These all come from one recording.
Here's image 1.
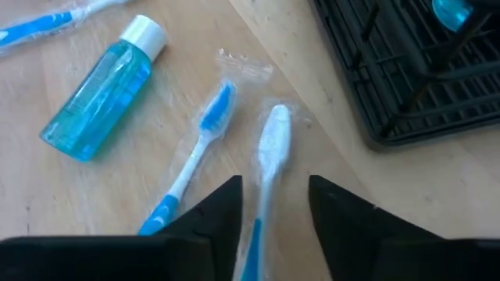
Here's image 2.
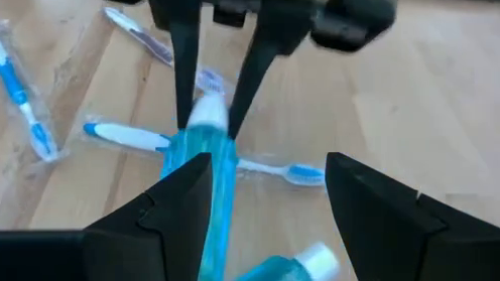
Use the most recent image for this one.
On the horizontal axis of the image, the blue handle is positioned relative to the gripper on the left.
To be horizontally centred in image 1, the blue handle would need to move right.
